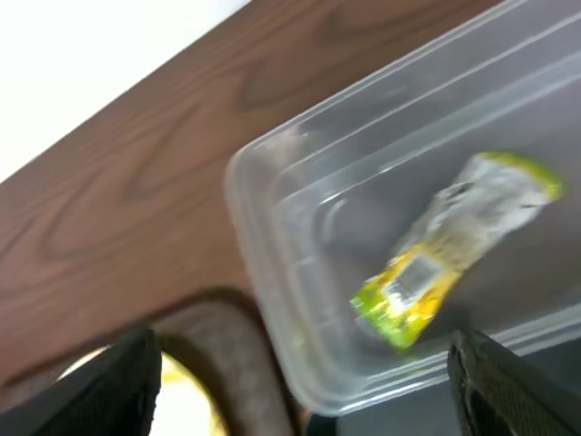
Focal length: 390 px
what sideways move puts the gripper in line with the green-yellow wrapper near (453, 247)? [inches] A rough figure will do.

Right by 3 in.

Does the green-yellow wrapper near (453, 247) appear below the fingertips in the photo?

No.

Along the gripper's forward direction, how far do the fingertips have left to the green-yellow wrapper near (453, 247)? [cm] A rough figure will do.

11 cm.

